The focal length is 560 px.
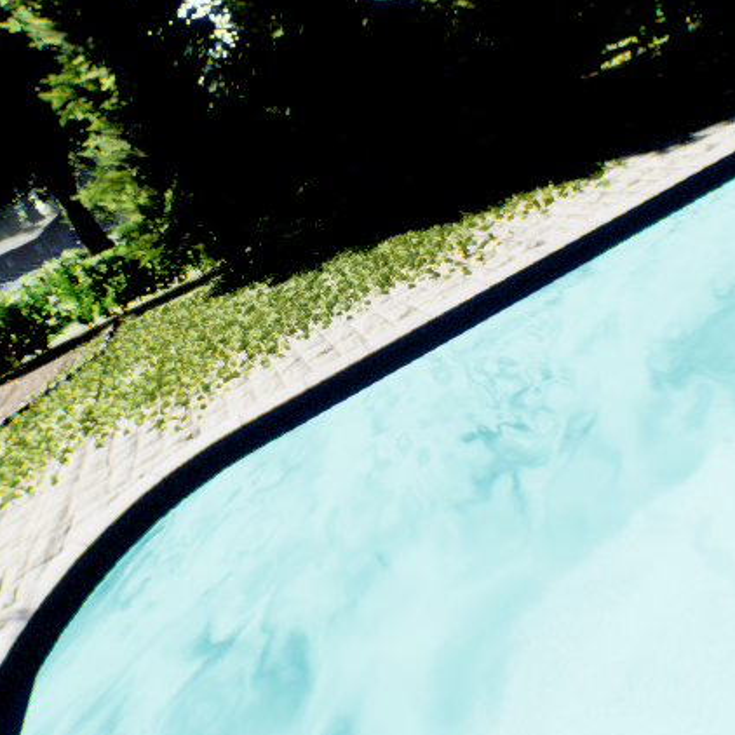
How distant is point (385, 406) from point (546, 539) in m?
2.43

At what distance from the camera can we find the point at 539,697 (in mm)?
5671

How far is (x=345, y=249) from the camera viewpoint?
36.4 ft

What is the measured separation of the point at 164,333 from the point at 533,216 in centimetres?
751

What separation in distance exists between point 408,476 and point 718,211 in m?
5.47

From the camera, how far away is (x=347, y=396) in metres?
6.61

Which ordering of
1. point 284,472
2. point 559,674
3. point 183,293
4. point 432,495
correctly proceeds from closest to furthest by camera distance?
point 559,674 < point 284,472 < point 432,495 < point 183,293

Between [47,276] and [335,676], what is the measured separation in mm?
37267

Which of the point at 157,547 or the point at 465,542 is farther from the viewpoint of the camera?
the point at 465,542

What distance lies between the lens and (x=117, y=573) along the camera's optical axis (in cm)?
560

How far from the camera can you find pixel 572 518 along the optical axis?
23.3 feet

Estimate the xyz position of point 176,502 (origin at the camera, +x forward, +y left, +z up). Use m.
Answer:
(6.08, 2.07, -1.41)

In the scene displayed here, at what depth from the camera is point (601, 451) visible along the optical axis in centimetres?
773

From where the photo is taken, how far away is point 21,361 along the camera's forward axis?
49.9ft

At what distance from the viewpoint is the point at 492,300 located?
6.87 m

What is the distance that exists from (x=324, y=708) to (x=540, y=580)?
8.96ft

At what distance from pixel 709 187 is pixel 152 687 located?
8.82 meters

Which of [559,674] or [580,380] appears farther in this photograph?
[580,380]

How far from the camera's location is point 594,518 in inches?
274

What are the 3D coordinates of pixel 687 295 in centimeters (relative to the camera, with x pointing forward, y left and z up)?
(787, -435, 105)

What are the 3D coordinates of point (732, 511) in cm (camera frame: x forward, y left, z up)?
(629, -377, -143)

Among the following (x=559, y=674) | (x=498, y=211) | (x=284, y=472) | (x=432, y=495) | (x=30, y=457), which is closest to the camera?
(x=559, y=674)

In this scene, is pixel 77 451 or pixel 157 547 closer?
pixel 157 547
